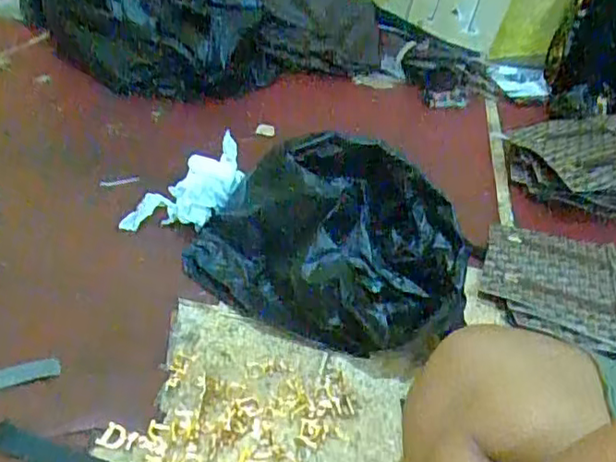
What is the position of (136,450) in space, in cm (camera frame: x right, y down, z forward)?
(-14.5, 18.5, 52.0)

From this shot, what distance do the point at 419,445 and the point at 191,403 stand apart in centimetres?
22.7

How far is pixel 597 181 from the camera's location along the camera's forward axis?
40.26 inches

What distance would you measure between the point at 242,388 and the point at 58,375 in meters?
0.173

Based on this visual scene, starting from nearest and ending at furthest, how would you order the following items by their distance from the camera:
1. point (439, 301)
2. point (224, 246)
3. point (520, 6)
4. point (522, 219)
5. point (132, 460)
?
point (132, 460), point (439, 301), point (224, 246), point (522, 219), point (520, 6)

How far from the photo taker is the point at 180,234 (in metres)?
0.809

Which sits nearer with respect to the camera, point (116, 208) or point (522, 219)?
point (116, 208)

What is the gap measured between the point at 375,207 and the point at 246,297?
0.194 meters

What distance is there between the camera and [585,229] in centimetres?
99.3

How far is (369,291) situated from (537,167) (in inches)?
20.80

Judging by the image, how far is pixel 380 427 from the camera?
22.80 inches

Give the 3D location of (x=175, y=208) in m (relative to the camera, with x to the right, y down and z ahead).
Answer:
(-0.175, -0.030, 0.818)

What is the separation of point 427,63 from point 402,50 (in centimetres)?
14.9

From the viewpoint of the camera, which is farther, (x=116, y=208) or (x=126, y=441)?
(x=116, y=208)

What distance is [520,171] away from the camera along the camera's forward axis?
1064 mm

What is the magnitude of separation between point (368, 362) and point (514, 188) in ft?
1.756

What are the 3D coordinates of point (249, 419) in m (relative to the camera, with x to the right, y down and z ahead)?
(-0.053, 0.171, 0.558)

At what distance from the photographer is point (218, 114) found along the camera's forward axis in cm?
82.6

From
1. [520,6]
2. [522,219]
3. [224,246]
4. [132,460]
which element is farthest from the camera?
[520,6]

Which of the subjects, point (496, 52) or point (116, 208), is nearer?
point (116, 208)

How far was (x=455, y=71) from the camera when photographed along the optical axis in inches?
58.35

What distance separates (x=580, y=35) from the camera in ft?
4.390

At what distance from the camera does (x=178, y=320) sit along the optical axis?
0.665m
